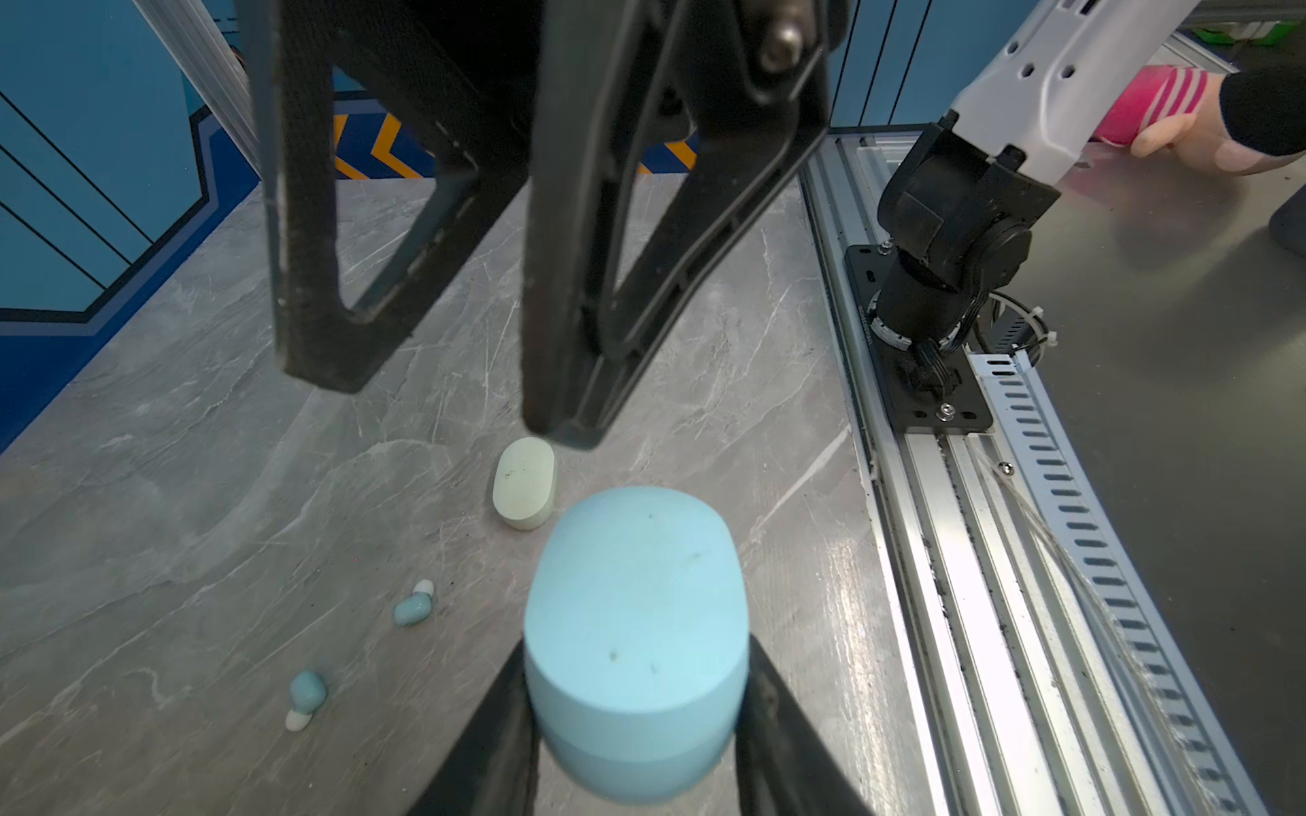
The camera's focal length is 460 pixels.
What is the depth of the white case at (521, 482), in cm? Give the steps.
Physical size ~ 4.3 cm
Edge pixels: (493, 480), (555, 486)
Size in the image = sqrt((555 - 493)**2 + (486 - 480)**2) = 62 px
Depth = focal length * physical size / size in the image = 460 * 4.3 / 62 = 31.9 cm
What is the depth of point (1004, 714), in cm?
24.8
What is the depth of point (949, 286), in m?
0.312
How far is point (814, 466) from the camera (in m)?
0.332
